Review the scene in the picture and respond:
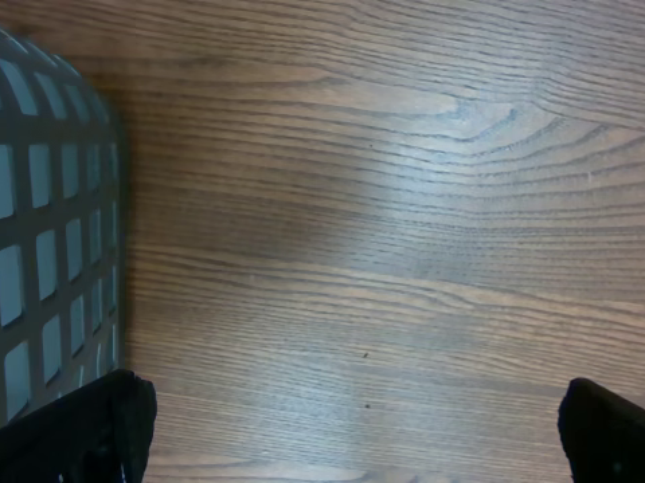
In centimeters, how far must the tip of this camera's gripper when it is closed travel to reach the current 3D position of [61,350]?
16.2

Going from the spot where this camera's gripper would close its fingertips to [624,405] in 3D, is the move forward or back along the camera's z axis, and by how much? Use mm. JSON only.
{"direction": "back", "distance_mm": 21}

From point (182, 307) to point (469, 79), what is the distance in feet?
0.797

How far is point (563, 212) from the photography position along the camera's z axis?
285mm

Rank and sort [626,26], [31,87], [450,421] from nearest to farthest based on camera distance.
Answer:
[31,87]
[626,26]
[450,421]

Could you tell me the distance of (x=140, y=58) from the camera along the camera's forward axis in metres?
0.270

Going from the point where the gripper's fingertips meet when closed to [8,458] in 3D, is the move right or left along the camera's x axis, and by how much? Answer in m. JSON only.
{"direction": "left", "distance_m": 0.049}

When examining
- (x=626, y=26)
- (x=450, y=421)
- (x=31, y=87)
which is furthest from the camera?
(x=450, y=421)

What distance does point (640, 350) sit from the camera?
12.13 inches

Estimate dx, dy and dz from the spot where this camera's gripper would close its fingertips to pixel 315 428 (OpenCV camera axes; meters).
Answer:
(-0.011, 0.108, 0.235)

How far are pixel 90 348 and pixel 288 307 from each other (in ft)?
0.394

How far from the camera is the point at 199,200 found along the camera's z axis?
29.0 centimetres

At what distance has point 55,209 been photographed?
18.8cm

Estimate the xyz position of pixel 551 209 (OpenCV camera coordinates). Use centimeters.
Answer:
(15.5, -2.1, 28.4)

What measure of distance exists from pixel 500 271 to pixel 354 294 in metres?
0.103

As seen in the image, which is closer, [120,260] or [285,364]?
[120,260]

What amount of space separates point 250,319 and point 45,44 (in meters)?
0.211

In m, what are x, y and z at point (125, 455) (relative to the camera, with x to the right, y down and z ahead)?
(-0.041, 0.045, 0.093)

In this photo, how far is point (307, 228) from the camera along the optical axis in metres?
0.292

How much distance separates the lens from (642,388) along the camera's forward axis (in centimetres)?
31.5

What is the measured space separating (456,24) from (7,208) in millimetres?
247

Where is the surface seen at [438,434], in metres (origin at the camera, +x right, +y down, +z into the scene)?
(0.090, 0.148, 0.329)

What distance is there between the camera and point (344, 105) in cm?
27.3

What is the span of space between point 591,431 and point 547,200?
235 mm

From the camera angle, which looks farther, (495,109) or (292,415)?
(292,415)

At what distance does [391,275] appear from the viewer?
0.980 feet
